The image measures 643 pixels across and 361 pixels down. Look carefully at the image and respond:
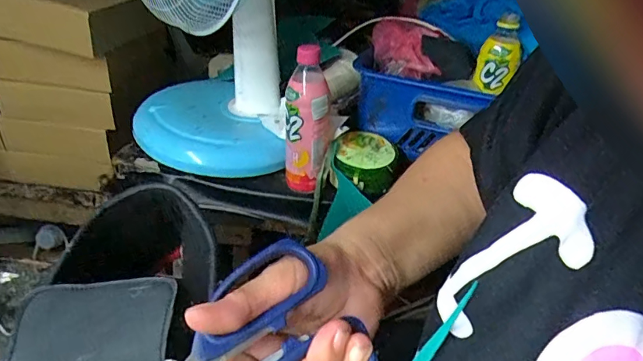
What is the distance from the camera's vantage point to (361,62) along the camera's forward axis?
28.62 inches

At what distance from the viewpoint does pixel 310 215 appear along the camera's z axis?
683 millimetres

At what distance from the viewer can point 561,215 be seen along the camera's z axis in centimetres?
20.2

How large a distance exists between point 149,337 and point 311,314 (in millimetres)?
87

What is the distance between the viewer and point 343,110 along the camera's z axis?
2.736 feet

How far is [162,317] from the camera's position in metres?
0.24

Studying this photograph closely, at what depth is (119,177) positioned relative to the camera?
0.70 metres

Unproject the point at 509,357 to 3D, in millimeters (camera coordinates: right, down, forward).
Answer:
(82, 77, 201)

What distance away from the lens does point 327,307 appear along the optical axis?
26.8 cm

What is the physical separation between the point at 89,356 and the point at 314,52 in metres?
0.45

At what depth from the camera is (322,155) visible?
0.65 metres

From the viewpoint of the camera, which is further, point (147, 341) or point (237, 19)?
point (237, 19)

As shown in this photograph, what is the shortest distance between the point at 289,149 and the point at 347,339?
0.45 meters

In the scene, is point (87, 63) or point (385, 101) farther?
point (87, 63)

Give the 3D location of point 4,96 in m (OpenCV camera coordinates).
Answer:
(-0.582, -0.154, 0.846)

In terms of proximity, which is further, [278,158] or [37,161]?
[37,161]

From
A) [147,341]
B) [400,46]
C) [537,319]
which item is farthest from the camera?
[400,46]

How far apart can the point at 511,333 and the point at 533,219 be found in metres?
0.05

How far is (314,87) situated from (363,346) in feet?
1.38

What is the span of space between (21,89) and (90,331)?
30.33 inches

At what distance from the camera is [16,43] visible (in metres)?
0.78

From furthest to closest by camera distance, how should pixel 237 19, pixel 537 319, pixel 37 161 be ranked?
pixel 37 161
pixel 237 19
pixel 537 319

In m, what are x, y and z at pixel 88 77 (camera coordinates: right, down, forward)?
(-0.398, -0.176, 0.788)
